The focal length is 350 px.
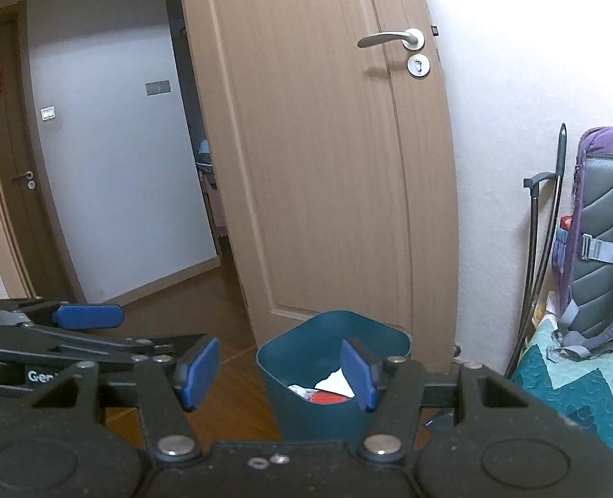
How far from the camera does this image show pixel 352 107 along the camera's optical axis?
2.763 ft

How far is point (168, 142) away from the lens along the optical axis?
213.9 cm

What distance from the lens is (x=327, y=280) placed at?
109.0cm

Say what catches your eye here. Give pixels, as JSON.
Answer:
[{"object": "teal quilt", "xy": [594, 394]}]

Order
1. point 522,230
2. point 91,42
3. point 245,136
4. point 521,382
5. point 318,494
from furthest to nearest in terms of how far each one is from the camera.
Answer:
point 91,42 → point 245,136 → point 522,230 → point 521,382 → point 318,494

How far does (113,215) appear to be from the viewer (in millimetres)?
1965

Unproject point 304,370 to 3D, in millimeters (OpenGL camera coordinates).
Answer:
(-2, -252, -697)

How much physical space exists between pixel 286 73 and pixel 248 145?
0.890 ft

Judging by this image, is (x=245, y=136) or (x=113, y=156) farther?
(x=113, y=156)

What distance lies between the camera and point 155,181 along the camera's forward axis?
2.120 m

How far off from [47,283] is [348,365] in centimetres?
229.9

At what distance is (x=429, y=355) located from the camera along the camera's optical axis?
96.6cm

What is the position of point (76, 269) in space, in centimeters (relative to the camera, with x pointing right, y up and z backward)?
(-142.8, -11.9, -184.0)

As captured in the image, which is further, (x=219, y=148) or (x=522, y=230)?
(x=219, y=148)

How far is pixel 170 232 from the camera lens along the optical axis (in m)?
2.250

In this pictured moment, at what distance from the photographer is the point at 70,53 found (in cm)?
155.8

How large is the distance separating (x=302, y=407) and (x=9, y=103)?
2.309 meters

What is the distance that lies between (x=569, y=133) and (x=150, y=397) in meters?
0.867
